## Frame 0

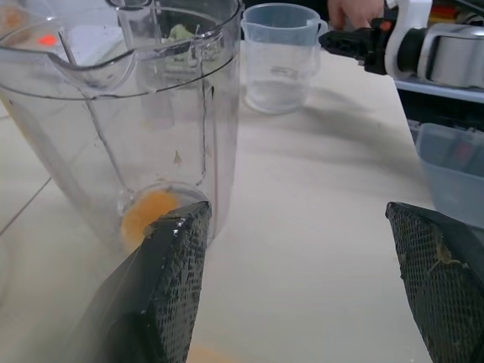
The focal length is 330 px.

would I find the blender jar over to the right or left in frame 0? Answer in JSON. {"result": "left"}
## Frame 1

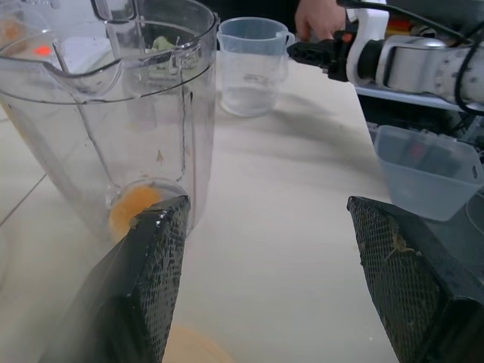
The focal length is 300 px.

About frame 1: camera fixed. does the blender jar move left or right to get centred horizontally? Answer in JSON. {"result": "right"}
